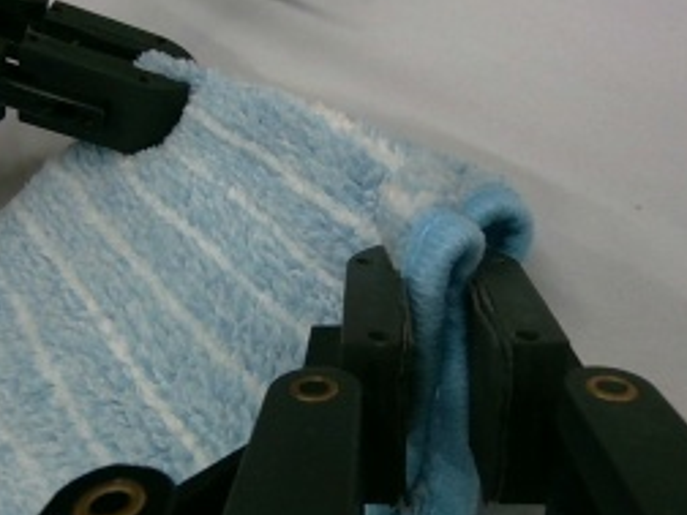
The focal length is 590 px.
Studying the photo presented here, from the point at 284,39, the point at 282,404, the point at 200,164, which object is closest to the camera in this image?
the point at 282,404

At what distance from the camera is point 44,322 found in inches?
4.70

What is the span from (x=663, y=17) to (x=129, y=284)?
0.13 metres

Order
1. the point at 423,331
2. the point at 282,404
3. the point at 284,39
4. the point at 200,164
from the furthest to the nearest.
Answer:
the point at 284,39, the point at 200,164, the point at 423,331, the point at 282,404

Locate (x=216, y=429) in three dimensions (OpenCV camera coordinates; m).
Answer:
(-0.019, 0.026, 0.090)

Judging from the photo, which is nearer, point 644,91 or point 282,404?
point 282,404

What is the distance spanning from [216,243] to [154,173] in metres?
0.04

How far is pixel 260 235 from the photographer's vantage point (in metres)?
0.11

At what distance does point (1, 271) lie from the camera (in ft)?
0.46

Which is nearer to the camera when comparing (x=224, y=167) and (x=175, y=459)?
(x=175, y=459)

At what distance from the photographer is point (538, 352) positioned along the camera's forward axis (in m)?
0.07

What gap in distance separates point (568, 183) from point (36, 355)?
11.1cm

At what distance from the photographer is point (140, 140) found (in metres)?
0.15

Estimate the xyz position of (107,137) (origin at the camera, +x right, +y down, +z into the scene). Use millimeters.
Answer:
(-60, -31, 155)

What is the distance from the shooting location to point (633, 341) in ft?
0.34

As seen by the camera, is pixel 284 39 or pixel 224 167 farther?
pixel 284 39

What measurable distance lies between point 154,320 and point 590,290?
8.1cm

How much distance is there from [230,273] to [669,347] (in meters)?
0.08

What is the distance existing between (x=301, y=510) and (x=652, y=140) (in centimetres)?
10.8

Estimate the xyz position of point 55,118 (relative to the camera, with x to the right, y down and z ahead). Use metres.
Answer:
(-0.071, -0.035, 0.150)

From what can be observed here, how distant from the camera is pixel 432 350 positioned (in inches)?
3.29

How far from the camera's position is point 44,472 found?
0.321 feet

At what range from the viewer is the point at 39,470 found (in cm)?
9.8
